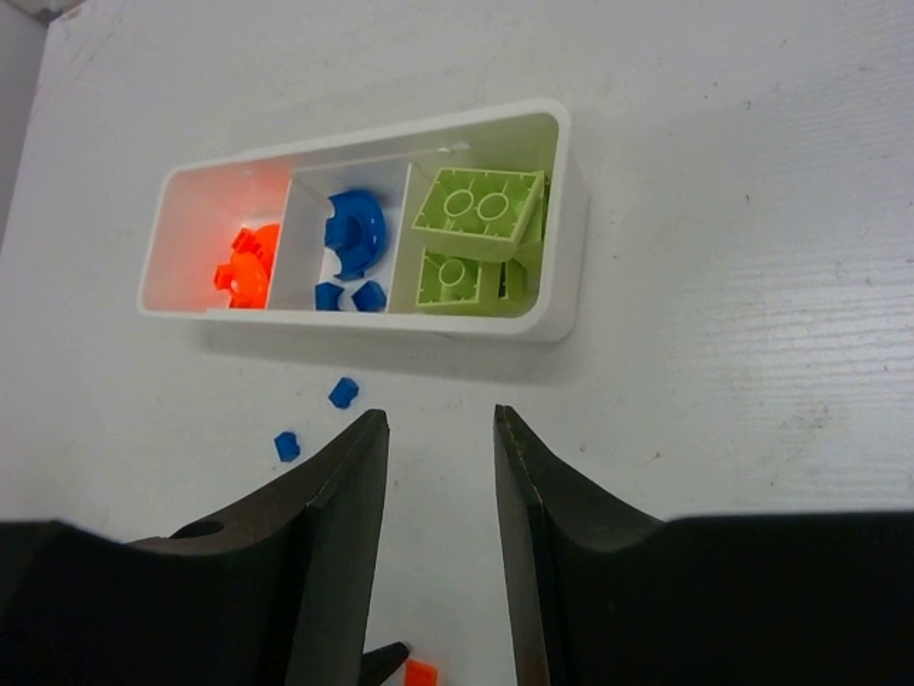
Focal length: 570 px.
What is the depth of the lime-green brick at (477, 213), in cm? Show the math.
True size ~ 3.7 cm
Edge pixels: (475, 258), (480, 170)
Apparent size = sqrt((480 - 475)**2 + (258 - 170)**2) = 88 px
Distance from the camera = focal length * true size / apparent size = 570 * 3.7 / 88 = 24.0 cm
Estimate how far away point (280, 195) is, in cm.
36.0
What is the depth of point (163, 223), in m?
0.359
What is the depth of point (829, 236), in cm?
22.4
